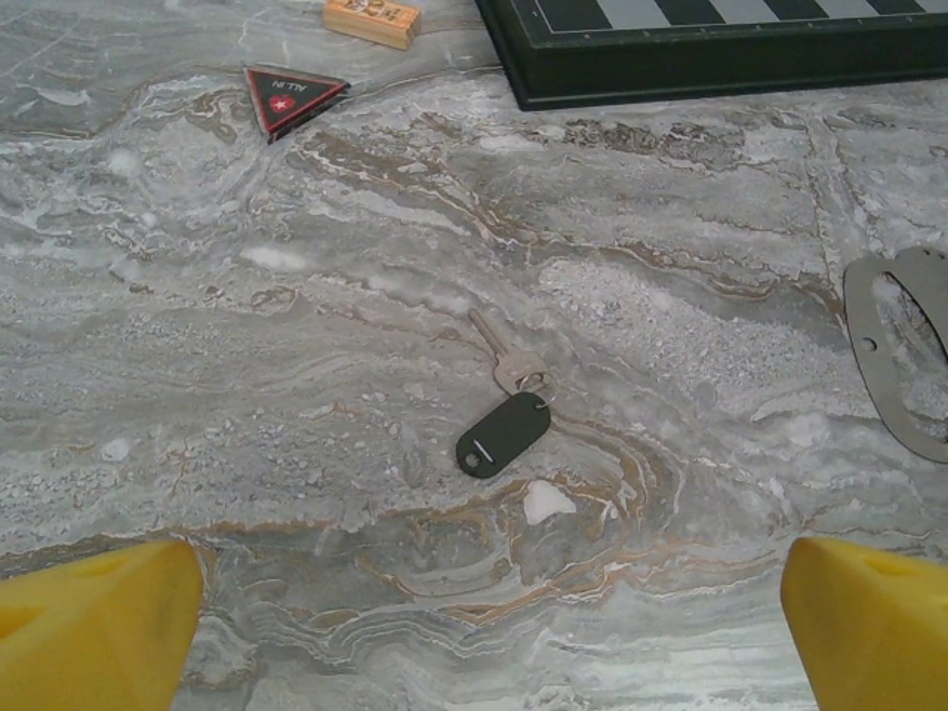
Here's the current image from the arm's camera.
Which way the grey perforated plate at 920,267 moves to reach the silver key, left or right in the image: left.
Along the image's vertical axis, the chessboard at 571,52 is displaced from the silver key in this direction: up.
If the robot picked up the grey perforated plate at 920,267, it would carry it to the chessboard at 571,52 by moving it to the left in the frame.
If the grey perforated plate at 920,267 were picked up and set down at the black oval fob, it would have traveled across the image to the left.
The way the grey perforated plate at 920,267 must go, vertically in the frame, to land at the chessboard at 571,52 is up.
Vertical direction in the photo, the grey perforated plate at 920,267 to the black oval fob: down.
